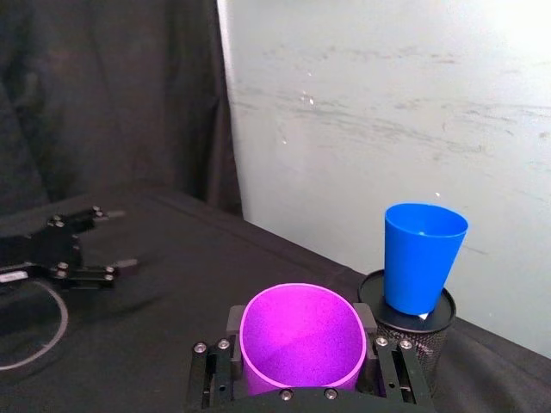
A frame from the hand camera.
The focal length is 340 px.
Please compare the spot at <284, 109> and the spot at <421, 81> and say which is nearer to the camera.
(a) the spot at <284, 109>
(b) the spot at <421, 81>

b

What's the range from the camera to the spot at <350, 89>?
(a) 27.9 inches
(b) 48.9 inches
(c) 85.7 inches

a

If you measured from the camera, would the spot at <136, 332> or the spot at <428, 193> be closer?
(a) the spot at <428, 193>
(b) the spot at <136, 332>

b

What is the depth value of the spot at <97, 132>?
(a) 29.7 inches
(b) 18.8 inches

a

